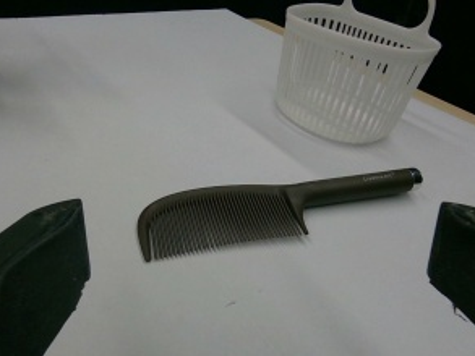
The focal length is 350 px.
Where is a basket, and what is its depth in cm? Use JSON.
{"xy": [357, 73], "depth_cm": 28.7}
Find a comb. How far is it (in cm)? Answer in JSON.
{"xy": [234, 212], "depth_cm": 23.4}
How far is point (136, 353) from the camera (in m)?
0.164
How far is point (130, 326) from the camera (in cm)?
17.5
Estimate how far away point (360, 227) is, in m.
0.249
